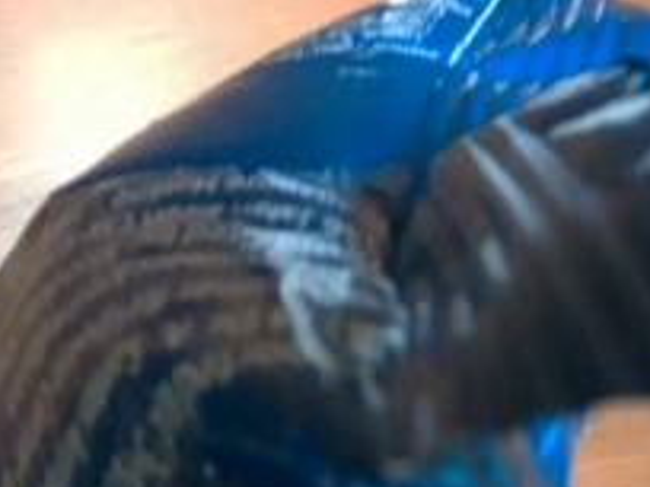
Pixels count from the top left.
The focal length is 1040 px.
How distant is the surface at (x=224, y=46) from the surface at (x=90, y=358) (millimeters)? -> 368
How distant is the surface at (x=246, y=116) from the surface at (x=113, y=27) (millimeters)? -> 344
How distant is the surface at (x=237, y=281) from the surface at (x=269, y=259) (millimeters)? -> 3
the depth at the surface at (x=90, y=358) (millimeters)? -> 70
